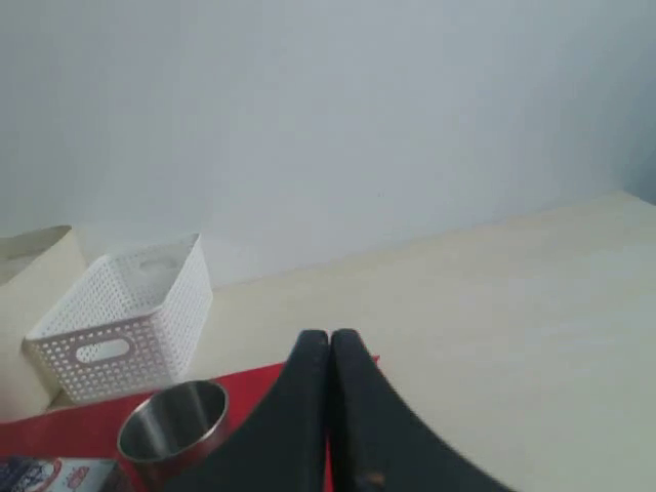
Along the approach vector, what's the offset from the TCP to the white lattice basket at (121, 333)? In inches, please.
13.3 inches
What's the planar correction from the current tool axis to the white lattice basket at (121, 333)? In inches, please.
Left 7.8 inches, down 8.1 inches
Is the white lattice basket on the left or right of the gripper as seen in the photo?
Left
